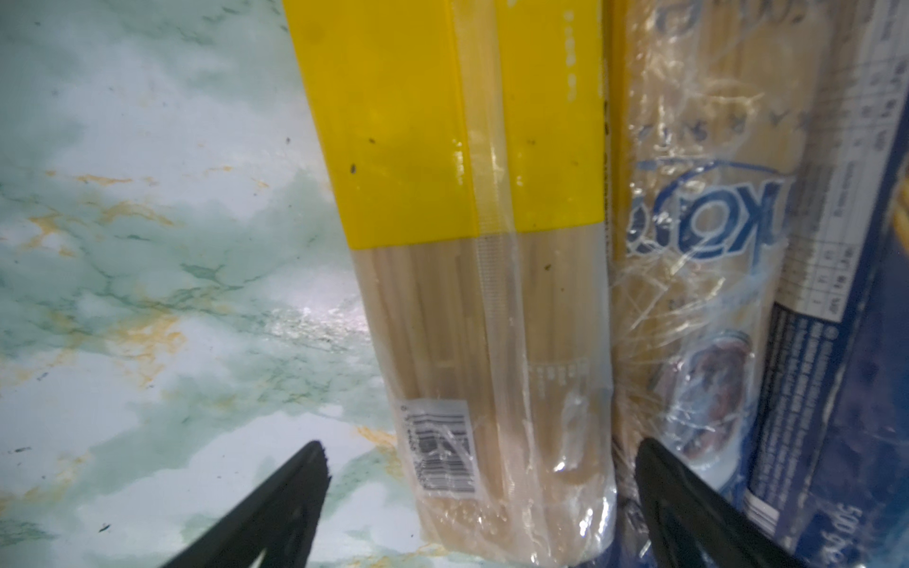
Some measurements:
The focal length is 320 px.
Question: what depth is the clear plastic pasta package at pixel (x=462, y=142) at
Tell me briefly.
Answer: About 7.2 centimeters from the camera.

